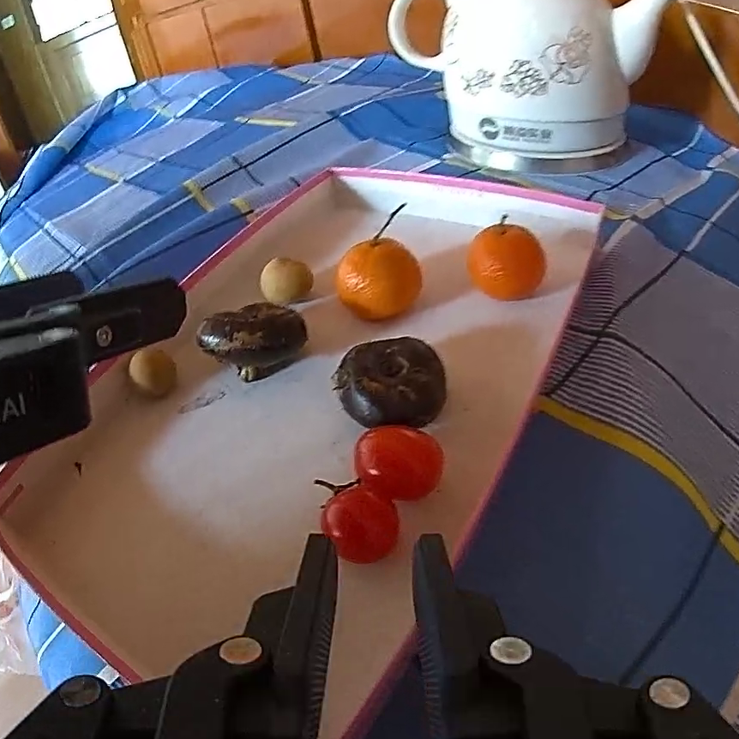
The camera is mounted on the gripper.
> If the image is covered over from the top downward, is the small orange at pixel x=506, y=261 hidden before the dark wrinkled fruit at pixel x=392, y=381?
yes
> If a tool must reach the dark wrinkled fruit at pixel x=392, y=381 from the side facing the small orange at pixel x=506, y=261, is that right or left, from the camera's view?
right
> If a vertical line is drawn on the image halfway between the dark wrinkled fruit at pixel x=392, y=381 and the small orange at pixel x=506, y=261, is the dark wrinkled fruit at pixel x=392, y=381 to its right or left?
left
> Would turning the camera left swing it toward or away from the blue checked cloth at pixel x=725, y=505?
away from
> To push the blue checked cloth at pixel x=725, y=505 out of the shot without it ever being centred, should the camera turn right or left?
left
